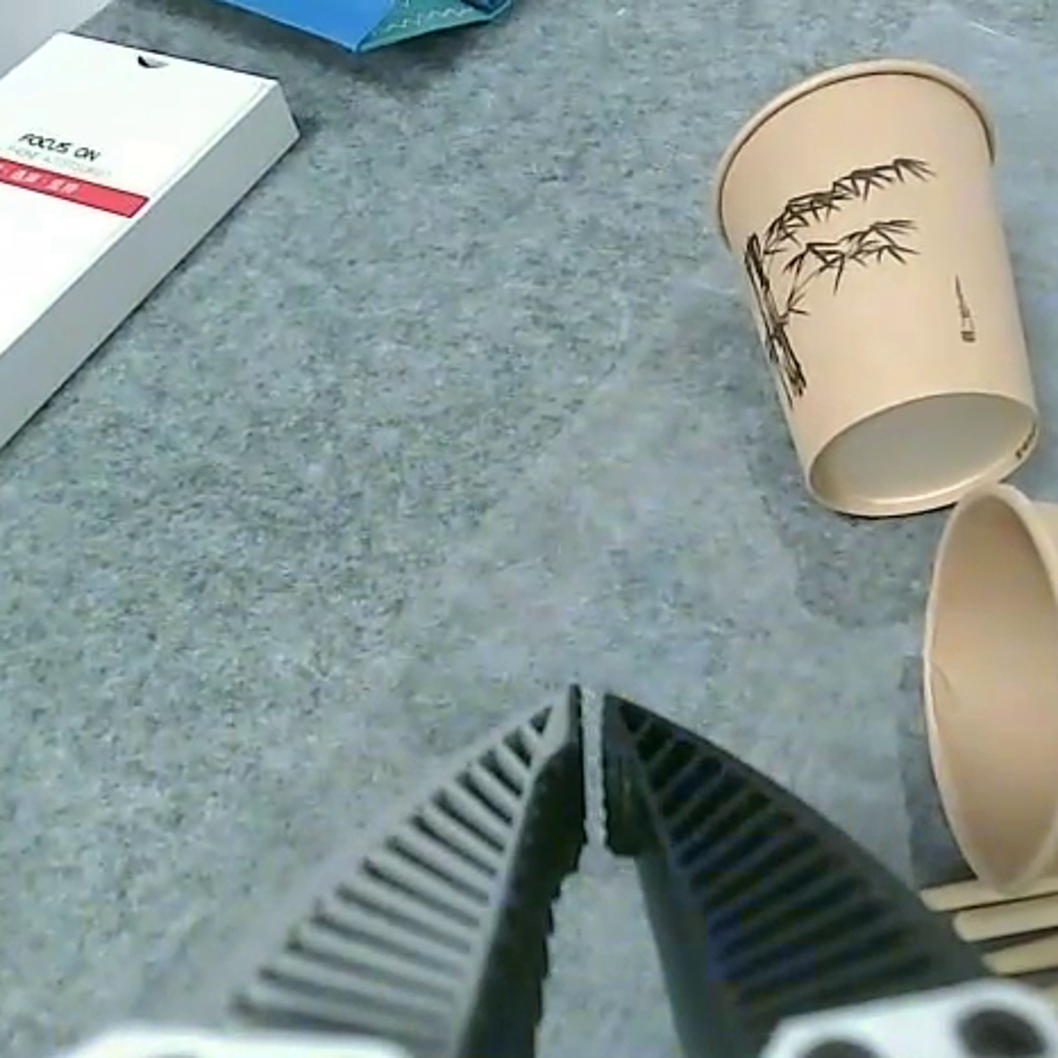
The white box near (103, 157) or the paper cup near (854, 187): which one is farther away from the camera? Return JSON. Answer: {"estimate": "white box"}
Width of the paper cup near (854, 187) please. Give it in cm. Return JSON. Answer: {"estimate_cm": 5.9}
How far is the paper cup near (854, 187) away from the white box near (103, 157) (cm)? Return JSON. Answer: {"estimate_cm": 24.4}
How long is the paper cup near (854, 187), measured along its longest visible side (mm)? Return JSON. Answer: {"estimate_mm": 105}
